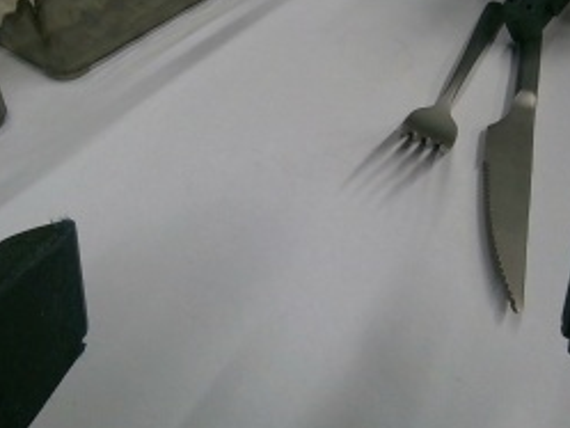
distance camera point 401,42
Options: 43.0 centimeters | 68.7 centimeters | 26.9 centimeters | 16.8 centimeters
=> 26.9 centimeters
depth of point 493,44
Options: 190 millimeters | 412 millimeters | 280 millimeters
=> 280 millimeters
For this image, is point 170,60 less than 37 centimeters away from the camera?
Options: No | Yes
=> Yes
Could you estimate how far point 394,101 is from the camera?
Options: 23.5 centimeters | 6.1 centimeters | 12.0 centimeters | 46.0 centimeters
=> 23.5 centimeters
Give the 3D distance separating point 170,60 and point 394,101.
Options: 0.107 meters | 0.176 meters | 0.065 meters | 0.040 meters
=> 0.107 meters
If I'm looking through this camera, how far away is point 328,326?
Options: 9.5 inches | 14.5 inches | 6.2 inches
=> 6.2 inches
